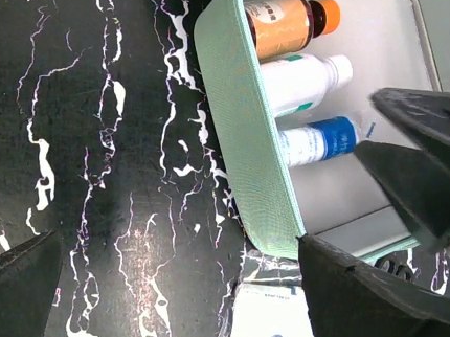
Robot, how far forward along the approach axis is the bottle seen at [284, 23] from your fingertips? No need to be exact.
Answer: The bottle seen at [284, 23] is 22 cm ahead.
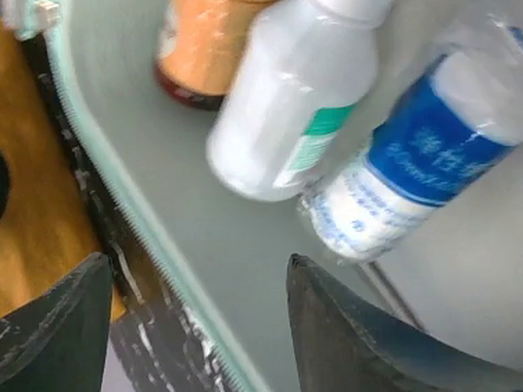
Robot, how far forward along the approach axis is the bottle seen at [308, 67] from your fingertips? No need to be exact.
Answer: The bottle seen at [308, 67] is 6 cm ahead.
